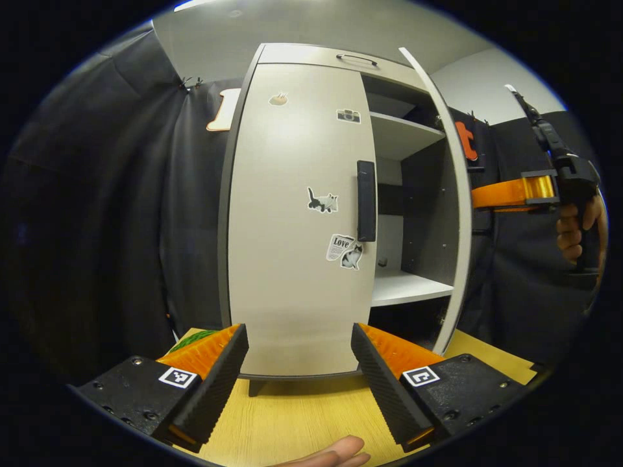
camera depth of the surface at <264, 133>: 31 cm.
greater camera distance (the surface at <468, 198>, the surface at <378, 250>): The surface at <378, 250>.
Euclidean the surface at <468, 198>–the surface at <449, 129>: 20 cm.
